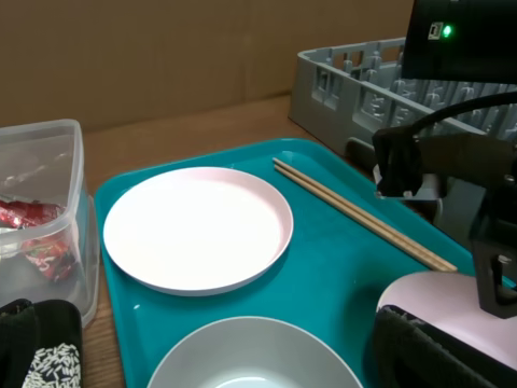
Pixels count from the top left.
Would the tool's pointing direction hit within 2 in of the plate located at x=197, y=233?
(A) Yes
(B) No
(B)
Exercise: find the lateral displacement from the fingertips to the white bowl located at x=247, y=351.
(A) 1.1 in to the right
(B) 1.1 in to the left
(A)
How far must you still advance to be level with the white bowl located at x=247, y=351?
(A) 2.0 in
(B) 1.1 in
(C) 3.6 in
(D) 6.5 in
(C)
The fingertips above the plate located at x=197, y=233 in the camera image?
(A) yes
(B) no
(B)
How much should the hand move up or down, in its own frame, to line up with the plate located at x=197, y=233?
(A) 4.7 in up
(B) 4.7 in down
(B)
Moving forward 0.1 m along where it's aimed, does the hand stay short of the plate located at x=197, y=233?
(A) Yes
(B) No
(A)
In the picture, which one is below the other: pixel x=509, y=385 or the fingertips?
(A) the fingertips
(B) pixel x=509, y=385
(B)
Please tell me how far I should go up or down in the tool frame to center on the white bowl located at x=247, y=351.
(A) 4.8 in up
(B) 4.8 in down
(B)
